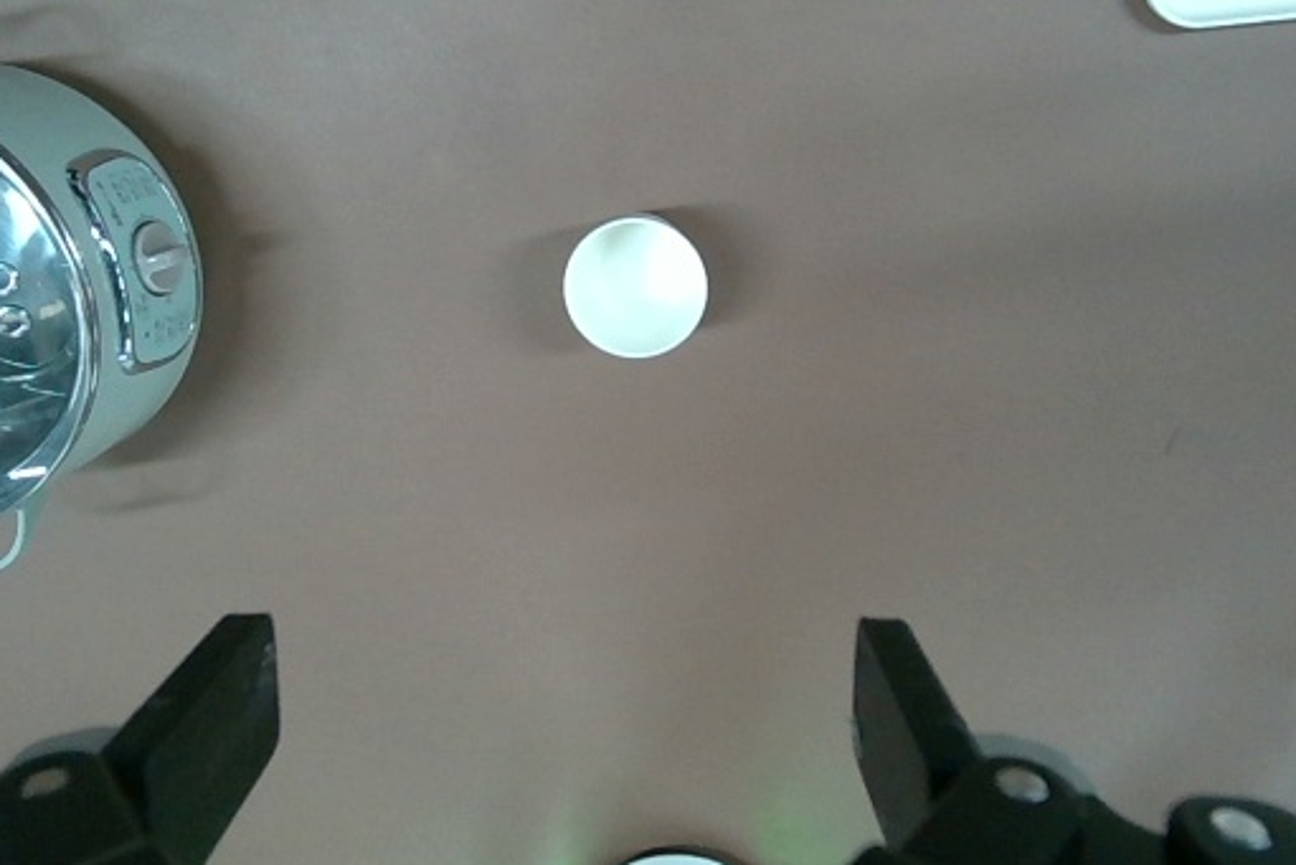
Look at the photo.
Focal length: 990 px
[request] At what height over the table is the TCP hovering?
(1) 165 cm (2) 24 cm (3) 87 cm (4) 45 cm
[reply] 4
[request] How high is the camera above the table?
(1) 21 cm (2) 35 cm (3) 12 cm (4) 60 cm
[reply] 4
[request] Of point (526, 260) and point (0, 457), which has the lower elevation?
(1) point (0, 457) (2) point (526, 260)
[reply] 2
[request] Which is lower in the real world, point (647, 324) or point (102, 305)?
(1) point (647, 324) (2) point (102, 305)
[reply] 1
